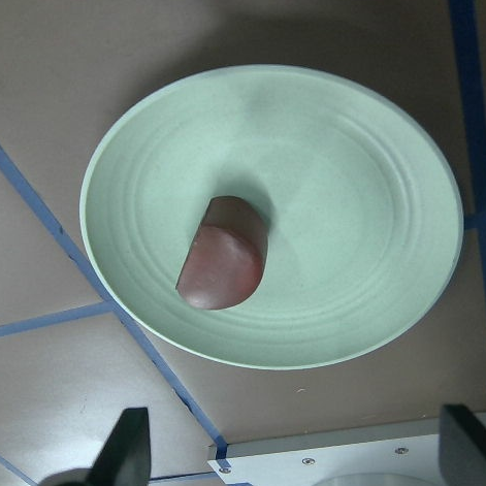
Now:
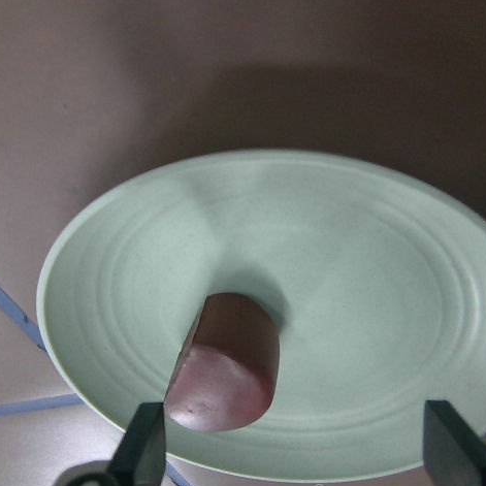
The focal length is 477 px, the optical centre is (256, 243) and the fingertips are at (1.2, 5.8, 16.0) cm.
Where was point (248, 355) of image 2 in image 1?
[244, 234]
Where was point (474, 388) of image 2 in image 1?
[419, 276]
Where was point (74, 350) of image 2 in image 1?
[105, 248]
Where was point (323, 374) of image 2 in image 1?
[302, 273]
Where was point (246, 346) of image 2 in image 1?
[242, 228]
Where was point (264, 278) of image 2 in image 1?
[255, 184]
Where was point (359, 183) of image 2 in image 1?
[326, 99]
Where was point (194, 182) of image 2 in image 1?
[204, 98]
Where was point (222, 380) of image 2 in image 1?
[224, 255]
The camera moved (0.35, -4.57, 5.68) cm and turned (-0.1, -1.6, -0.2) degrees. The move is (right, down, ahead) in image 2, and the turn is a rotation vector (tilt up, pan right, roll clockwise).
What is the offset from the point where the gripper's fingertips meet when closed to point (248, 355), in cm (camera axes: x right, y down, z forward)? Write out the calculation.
Match in image 1: (244, 234)
Lens distortion: small
Corrected for the turn = (244, 234) rotated by (0.1, 1.6, 0.2) degrees = (257, 233)
Parallax in y = 233 - 355 = -122 px
Pixels from centre = 233 - 243 = -10 px
Depth = (focal length * move down - pixels from centre * move ahead) / parallax = (477 * (-4.57) - (-10) * 5.68) / (-122) = (-2179.89 - (-56.8)) / (-122) = -2123.09 / (-122) = 17.4 cm
Right of the camera = (x - centre x) * depth / focal length = (248 - 256) * 17.4 / 477 = -0.3 cm
Down from the camera = (y - centre y) * depth / focal length = (355 - 243) * 17.4 / 477 = 4.1 cm
From the fingertips = (right, down, depth) - fingertips = (-0.3, 4.1, 17.4) - (1.2, 5.8, 16.0) = (-1.5, -1.7, 1.4) cm
Between the fingers? no
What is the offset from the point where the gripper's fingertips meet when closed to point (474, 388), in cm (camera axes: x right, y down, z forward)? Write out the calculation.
Match in image 1: (419, 276)
Lens distortion: small
Corrected for the turn = (419, 276) rotated by (0.1, 1.6, 0.2) degrees = (434, 276)
Parallax in y = 276 - 388 = -112 px
Pixels from centre = 276 - 243 = 33 px
Depth = (focal length * move down - pixels from centre * move ahead) / parallax = (477 * (-4.57) - 33 * 5.68) / (-112) = (-2179.89 - 187.44) / (-112) = -2367.33 / (-112) = 21.1 cm
Right of the camera = (x - centre x) * depth / focal length = (474 - 256) * 21.1 / 477 = 9.6 cm
Down from the camera = (y - centre y) * depth / focal length = (388 - 243) * 21.1 / 477 = 6.4 cm
From the fingertips = (right, down, depth) - fingertips = (9.6, 6.4, 21.1) - (1.2, 5.8, 16.0) = (8.4, 0.6, 5.1) cm
Between the fingers? no
